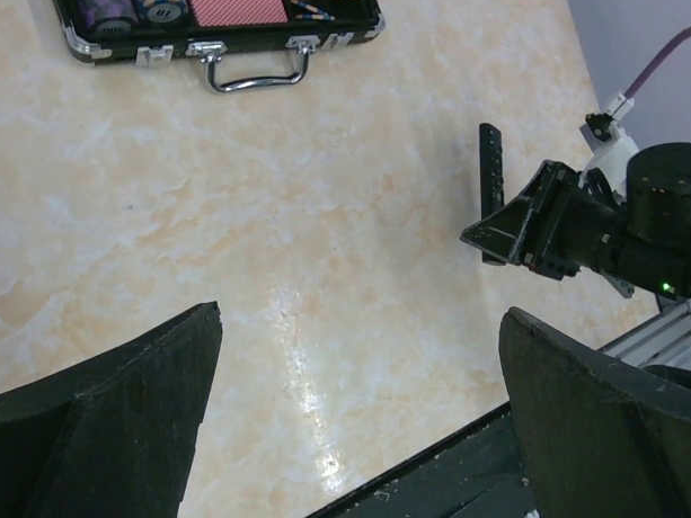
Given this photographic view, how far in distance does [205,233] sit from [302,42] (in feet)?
0.66

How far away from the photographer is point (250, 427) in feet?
1.38

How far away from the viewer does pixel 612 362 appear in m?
0.10

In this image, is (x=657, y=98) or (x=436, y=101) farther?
(x=657, y=98)

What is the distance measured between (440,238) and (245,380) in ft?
0.86

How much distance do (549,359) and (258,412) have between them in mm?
356

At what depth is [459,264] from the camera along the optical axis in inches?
21.83

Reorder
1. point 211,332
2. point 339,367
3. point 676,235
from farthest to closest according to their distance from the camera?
point 339,367 → point 676,235 → point 211,332

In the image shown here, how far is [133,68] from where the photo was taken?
415 millimetres

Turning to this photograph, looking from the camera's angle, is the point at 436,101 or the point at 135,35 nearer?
the point at 135,35

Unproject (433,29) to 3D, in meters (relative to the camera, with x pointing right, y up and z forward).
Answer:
(0.107, 0.280, 0.589)

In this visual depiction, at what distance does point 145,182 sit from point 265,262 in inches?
4.77

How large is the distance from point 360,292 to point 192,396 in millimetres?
366

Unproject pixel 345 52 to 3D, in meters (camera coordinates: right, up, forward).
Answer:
(0.000, 0.223, 0.523)

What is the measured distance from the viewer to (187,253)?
41.5 cm

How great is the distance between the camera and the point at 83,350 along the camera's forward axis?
369 millimetres

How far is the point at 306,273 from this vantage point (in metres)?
0.46

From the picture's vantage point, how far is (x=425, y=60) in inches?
22.69

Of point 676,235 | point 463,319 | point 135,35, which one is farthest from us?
point 463,319

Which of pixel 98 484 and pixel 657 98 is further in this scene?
pixel 657 98

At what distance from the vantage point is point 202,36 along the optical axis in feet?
1.34

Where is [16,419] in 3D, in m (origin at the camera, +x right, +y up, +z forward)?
(-0.043, -0.021, 0.063)

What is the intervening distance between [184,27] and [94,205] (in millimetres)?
166
